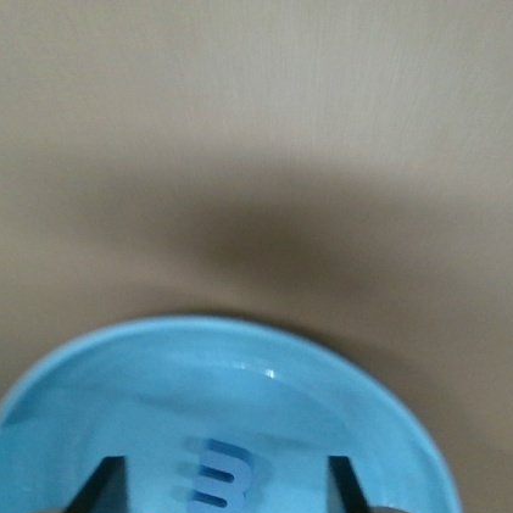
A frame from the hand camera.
[request] Work out how far left or right the blue plate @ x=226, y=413 is from the claw.
[reply] 2 mm left
